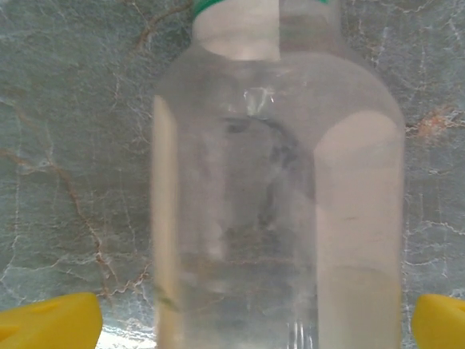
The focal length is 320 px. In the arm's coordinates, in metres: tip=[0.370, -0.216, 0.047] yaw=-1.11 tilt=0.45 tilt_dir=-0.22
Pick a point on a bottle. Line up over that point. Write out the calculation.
Bottle: at (280, 131)
Spot straight below the gripper: (233, 272)
Gap right in the picture ≈ 0.019 m
Gap up in the picture ≈ 0.056 m
Picture right, in the arm's axes = (cos(yaw), sin(yaw)) = (cos(-1.11), sin(-1.11)) = (0.445, -0.896)
Picture up, in the arm's axes = (-sin(yaw), cos(yaw)) = (0.896, 0.445)
Move = gap right · picture right + gap up · picture up = 0.019 · (0.445, -0.896) + 0.056 · (0.896, 0.445) = (0.059, 0.008) m
Target = tip + move = (0.370, -0.216) + (0.059, 0.008) = (0.429, -0.208) m
Length of the move = √(0.059² + 0.008²) = 0.060 m
Already lined up (within 0.02 m)? 0.060 ≥ 0.02, so no
